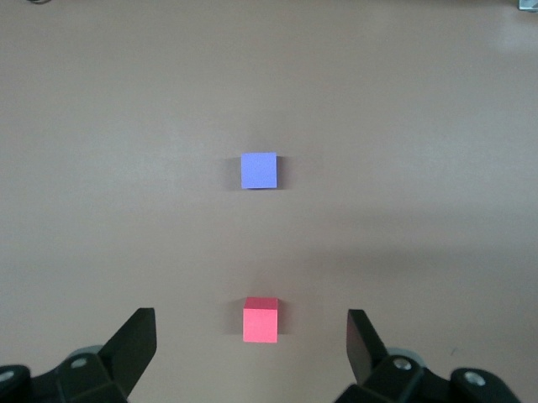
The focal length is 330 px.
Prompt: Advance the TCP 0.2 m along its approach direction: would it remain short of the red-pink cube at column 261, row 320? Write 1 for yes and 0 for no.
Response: 1

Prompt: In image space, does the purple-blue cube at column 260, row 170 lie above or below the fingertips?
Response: Above.

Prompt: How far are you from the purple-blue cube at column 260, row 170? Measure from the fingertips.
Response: About 41.4 cm.

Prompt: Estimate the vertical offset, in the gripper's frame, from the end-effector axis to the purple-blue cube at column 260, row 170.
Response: Up by 8.7 cm.

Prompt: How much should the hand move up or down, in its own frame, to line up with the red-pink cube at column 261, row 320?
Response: Down by 18.0 cm.

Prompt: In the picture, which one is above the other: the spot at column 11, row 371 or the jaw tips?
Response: The jaw tips.

